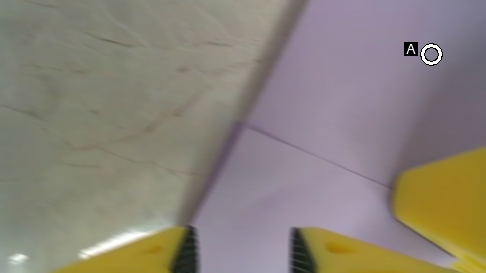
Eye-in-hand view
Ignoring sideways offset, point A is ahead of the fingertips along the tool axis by seven centimetres.
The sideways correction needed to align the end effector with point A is seven centimetres right.
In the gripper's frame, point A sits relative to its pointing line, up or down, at two centimetres up.
